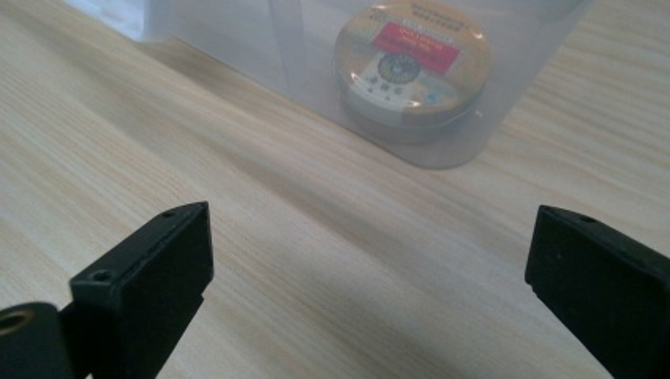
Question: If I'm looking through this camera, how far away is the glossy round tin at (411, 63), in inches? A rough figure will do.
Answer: About 7 in

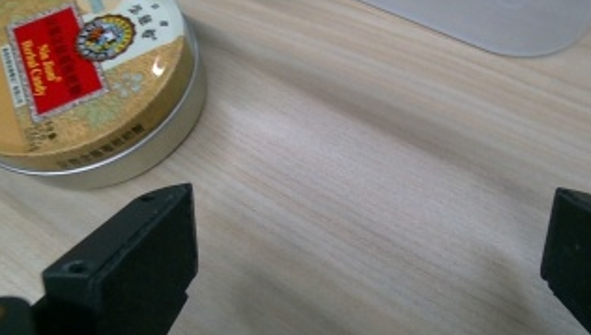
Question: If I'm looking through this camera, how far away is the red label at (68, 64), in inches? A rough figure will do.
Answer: About 5 in

